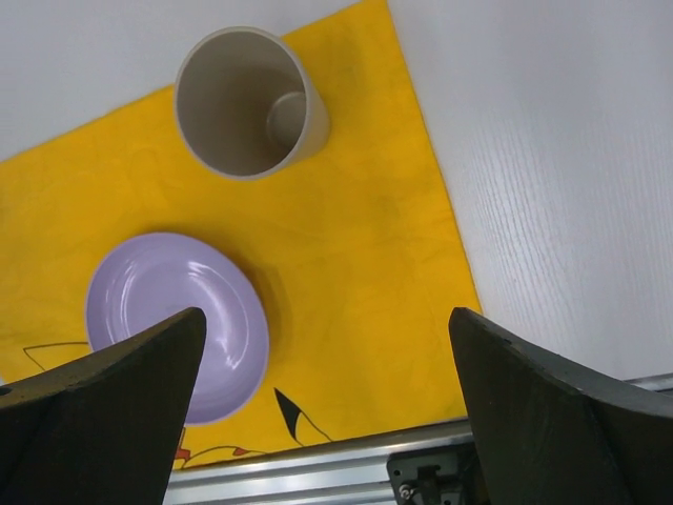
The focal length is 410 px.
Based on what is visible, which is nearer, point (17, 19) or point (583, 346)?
point (583, 346)

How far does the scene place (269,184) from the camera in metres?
0.381

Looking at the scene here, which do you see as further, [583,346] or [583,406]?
[583,346]

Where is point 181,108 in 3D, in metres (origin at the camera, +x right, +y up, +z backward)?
(-0.096, 0.091, -0.254)

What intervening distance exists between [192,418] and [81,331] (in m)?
0.161

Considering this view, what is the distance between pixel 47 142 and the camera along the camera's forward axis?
41.4 cm

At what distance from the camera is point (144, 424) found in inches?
3.95

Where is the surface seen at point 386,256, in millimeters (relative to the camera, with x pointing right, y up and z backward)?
(45, 0, -375)

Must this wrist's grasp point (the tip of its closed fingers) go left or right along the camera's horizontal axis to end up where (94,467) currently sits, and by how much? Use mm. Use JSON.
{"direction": "left", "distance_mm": 44}

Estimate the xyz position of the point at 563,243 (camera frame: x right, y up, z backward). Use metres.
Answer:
(0.192, 0.011, -0.346)

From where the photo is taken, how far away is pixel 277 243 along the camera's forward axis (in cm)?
39.1

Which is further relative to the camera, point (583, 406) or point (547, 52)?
point (547, 52)

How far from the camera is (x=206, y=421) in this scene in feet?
1.364

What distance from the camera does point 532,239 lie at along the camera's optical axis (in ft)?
1.148

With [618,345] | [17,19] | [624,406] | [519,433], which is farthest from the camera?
[17,19]

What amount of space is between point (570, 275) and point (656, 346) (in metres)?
0.097

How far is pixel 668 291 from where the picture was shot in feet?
1.114

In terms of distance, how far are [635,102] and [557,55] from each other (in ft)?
0.231

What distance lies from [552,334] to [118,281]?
0.420 metres

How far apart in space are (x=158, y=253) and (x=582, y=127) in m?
0.392

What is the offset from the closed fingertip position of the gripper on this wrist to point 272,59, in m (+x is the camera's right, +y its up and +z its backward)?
(-0.040, 0.154, -0.130)

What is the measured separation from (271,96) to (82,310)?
0.312 metres

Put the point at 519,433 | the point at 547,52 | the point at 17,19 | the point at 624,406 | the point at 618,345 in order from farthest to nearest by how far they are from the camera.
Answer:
the point at 17,19 → the point at 618,345 → the point at 547,52 → the point at 519,433 → the point at 624,406

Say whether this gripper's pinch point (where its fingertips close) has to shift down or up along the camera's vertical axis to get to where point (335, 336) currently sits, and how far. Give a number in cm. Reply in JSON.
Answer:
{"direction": "down", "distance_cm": 5.7}

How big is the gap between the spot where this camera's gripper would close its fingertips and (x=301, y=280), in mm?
247

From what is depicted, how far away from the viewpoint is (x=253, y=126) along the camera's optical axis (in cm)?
34.6

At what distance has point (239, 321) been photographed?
409mm
